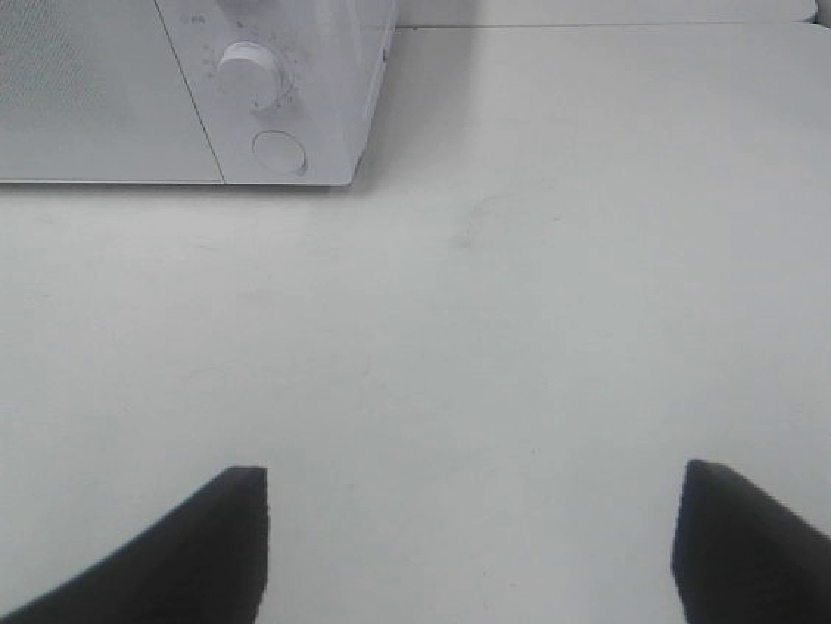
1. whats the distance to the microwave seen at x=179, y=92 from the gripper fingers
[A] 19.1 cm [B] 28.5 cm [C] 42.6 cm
[C]
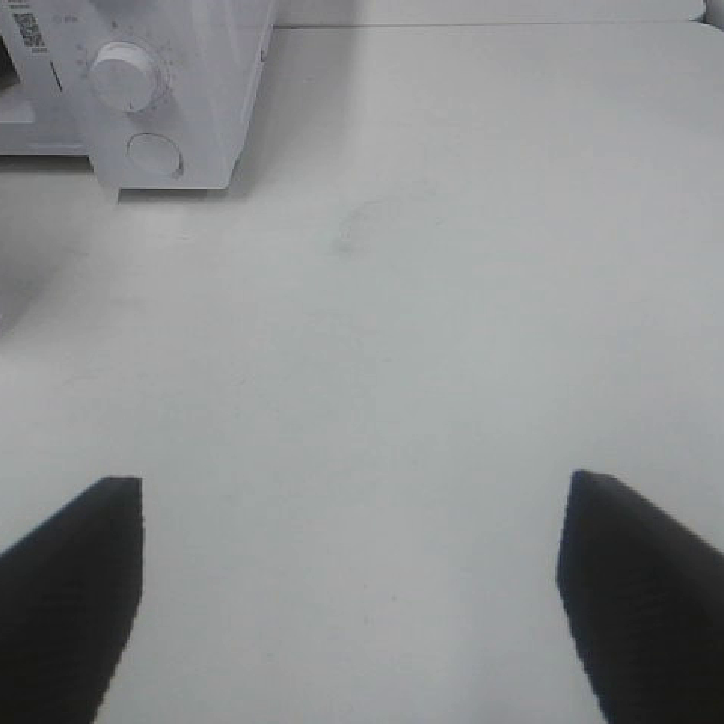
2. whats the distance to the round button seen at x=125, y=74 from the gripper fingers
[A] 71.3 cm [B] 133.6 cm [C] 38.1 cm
[C]
